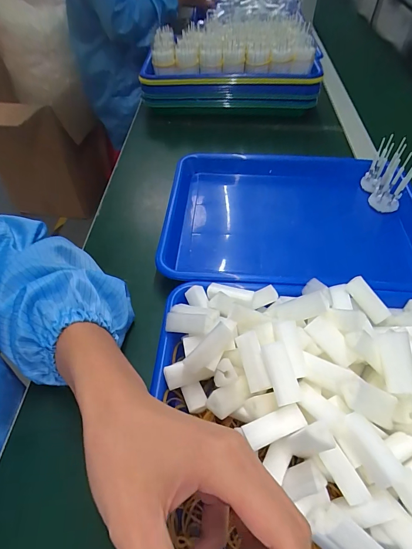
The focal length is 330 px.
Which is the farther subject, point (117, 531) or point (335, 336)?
point (335, 336)

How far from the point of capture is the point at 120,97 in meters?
1.149

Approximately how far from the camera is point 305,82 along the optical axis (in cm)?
60.2

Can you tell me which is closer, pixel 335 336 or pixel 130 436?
pixel 130 436

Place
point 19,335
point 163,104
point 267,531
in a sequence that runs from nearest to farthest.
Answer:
point 267,531 → point 19,335 → point 163,104

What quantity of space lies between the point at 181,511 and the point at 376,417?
158 millimetres

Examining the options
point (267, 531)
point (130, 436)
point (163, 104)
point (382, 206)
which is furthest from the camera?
point (163, 104)

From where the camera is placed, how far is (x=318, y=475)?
225 mm

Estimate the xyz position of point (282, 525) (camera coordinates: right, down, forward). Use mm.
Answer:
(34, 112, 147)

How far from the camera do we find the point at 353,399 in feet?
0.748

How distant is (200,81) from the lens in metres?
0.591

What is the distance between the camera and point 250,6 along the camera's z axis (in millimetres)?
1002

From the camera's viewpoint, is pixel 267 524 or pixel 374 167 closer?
pixel 267 524

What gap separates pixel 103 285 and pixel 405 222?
398mm

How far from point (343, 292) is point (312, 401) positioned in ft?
0.403

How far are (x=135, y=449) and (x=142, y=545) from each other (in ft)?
0.134

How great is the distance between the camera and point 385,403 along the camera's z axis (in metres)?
0.239

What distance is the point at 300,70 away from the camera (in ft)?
1.939

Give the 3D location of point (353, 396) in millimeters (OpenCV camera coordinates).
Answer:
(102, 84, 228)

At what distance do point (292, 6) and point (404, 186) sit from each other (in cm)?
93.1

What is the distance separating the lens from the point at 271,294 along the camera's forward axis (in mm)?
331

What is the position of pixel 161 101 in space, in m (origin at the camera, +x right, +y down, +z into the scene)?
(-0.086, -0.333, 0.634)

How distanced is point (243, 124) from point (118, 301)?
472 mm
